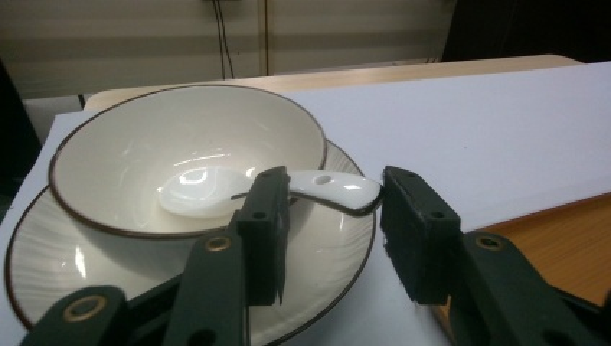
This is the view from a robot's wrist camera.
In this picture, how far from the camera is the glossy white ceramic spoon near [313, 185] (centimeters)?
About 10.4 cm.
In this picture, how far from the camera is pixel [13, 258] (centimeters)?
About 13.4 cm.
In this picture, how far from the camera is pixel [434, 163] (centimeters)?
About 25.9 cm.
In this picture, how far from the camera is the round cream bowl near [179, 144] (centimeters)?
About 18.1 cm.
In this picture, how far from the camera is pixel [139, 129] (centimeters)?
About 16.6 cm.
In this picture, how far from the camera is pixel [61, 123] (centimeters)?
About 27.9 cm.
